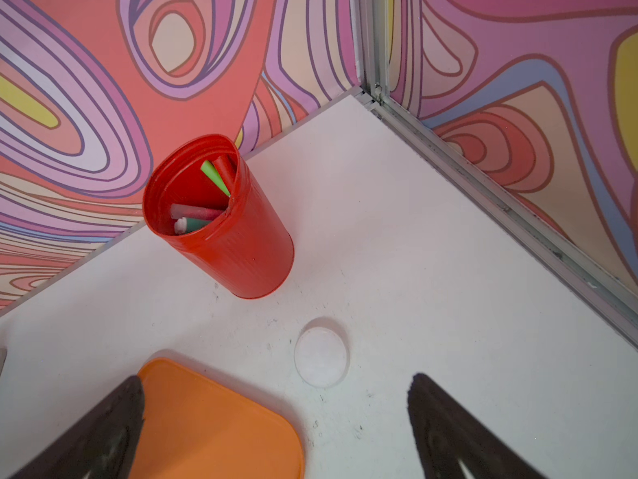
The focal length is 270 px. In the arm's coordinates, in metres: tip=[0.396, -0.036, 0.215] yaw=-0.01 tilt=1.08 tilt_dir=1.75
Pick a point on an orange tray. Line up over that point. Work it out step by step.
Orange tray: at (211, 433)
Spot straight below the gripper: (349, 414)
Error right in the picture ≈ -0.144 m
Error up in the picture ≈ -0.015 m
Picture right, in the arm's axes = (cos(yaw), sin(yaw)) = (cos(-0.01), sin(-0.01)) = (1.000, -0.010)
Picture up, in the arm's axes = (-sin(yaw), cos(yaw)) = (0.010, 1.000)
Move = error right × picture right + error up × picture up = -0.144 × (1.000, -0.010) + (-0.015) × (0.010, 1.000) = (-0.144, -0.014) m
Target = tip + move = (0.396, -0.036) + (-0.144, -0.014) = (0.252, -0.050) m
Length of the move = √((-0.144)² + (-0.014)²) = 0.145 m
Lined up before moving (within 0.02 m)? 0.145 ≥ 0.02, so no
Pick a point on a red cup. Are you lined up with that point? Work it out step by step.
Red cup: at (241, 249)
Spot straight below the gripper: (349, 414)
Error right in the picture ≈ -0.072 m
Error up in the picture ≈ 0.120 m
Picture right, in the arm's axes = (cos(yaw), sin(yaw)) = (cos(-0.01), sin(-0.01)) = (1.000, -0.010)
Picture up, in the arm's axes = (-sin(yaw), cos(yaw)) = (0.010, 1.000)
Move = error right × picture right + error up × picture up = -0.072 × (1.000, -0.010) + 0.120 × (0.010, 1.000) = (-0.071, 0.121) m
Target = tip + move = (0.396, -0.036) + (-0.071, 0.121) = (0.325, 0.085) m
Length of the move = √((-0.071)² + 0.121²) = 0.140 m
Lined up (within 0.02 m)? 0.140 ≥ 0.02, so no
